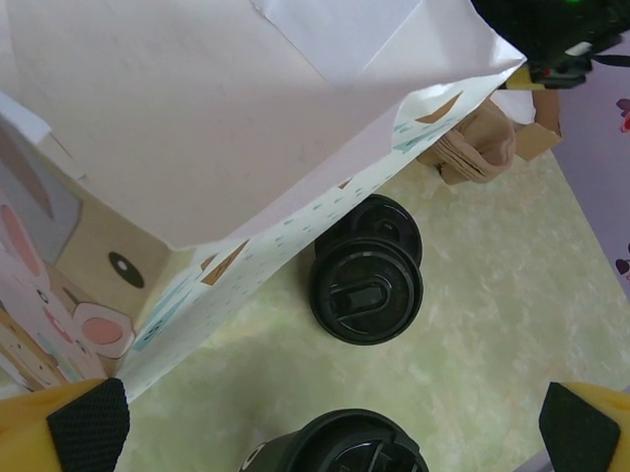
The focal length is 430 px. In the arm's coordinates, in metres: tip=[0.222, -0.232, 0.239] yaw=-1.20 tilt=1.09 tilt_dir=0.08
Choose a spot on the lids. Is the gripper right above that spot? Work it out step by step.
Lids: at (366, 286)
Spot straight below the gripper: (159, 435)
Offset right in the image ≈ 0.119 m
Offset up in the image ≈ 0.107 m
Image right, in the arm's axes = (cos(yaw), sin(yaw)) = (cos(-1.20), sin(-1.20)) = (0.362, -0.932)
Image up, in the arm's axes = (-sin(yaw), cos(yaw)) = (0.932, 0.362)
Move = offset right × image right + offset up × image up = 0.119 × (0.362, -0.932) + 0.107 × (0.932, 0.362) = (0.143, -0.072) m
New position = tip + move = (0.222, -0.232) + (0.143, -0.072) = (0.365, -0.304) m
Distance to move = √(0.143² + (-0.072)²) = 0.160 m
Lined up (within 0.02 m)? 0.160 ≥ 0.02, so no
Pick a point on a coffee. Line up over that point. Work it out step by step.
Coffee: at (334, 467)
Spot straight below the gripper: (159, 435)
Offset right in the image ≈ 0.060 m
Offset up in the image ≈ -0.016 m
Image right, in the arm's axes = (cos(yaw), sin(yaw)) = (cos(-1.20), sin(-1.20)) = (0.362, -0.932)
Image up, in the arm's axes = (-sin(yaw), cos(yaw)) = (0.932, 0.362)
Move = offset right × image right + offset up × image up = 0.060 × (0.362, -0.932) + (-0.016) × (0.932, 0.362) = (0.007, -0.062) m
New position = tip + move = (0.222, -0.232) + (0.007, -0.062) = (0.229, -0.294) m
Distance to move = √(0.007² + (-0.062)²) = 0.062 m
Lined up to begin with (within 0.02 m)? 0.062 ≥ 0.02, so no
